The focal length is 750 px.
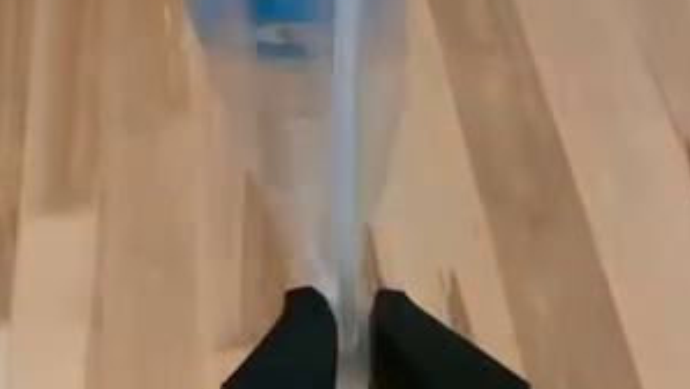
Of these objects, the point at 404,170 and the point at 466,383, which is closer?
the point at 466,383

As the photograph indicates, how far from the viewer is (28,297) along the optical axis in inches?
13.15

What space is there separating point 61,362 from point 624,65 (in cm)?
30.4

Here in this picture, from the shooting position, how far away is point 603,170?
1.177 feet

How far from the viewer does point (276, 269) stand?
0.339 meters

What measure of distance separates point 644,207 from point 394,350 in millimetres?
294

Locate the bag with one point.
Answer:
(332,251)

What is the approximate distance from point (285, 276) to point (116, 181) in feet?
0.327

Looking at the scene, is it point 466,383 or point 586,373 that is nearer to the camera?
point 466,383

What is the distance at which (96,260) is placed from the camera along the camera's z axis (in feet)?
1.125

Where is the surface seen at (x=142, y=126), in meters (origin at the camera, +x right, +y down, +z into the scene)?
(-0.105, -0.035, 0.379)

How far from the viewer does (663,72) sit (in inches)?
15.13

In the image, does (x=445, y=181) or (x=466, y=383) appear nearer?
(x=466, y=383)

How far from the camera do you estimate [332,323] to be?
95 mm

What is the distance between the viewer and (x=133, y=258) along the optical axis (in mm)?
343

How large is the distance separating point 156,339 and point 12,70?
7.13 inches

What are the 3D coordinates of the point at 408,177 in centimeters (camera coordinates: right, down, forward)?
(2.9, -0.8, 36.0)

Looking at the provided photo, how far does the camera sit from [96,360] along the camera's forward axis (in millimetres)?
320
